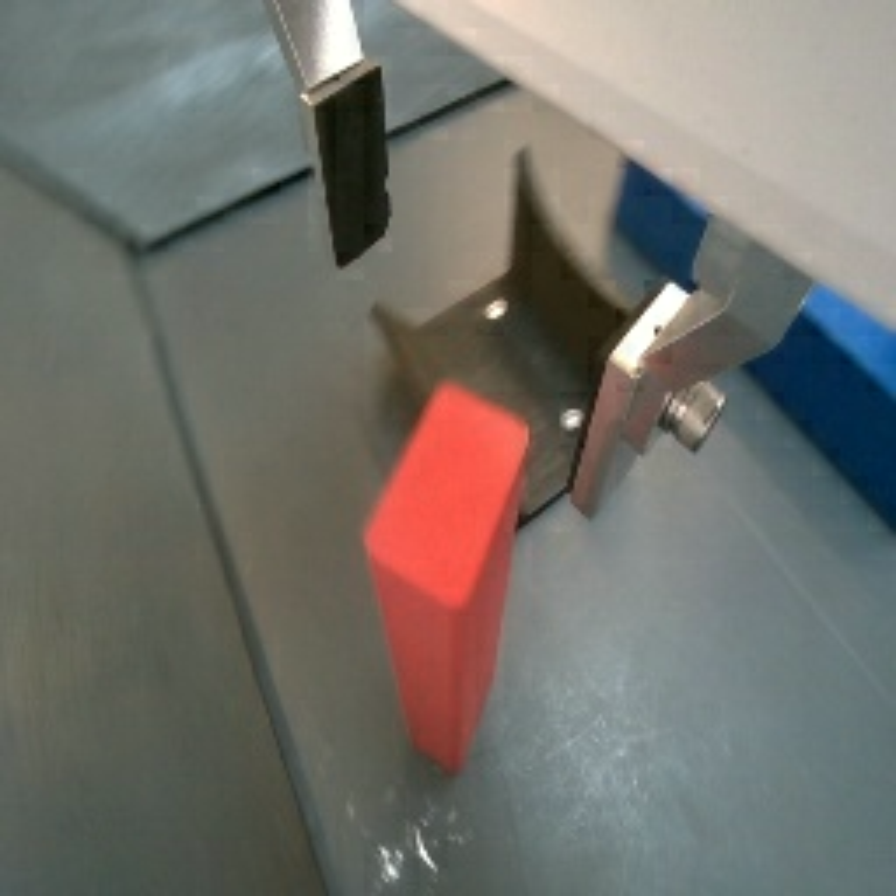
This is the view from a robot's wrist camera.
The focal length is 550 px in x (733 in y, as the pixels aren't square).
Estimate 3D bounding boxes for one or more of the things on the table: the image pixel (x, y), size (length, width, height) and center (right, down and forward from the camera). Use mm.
red rectangular block: [439, 540]; [45, 29, 150]; [2, 50, 193] mm

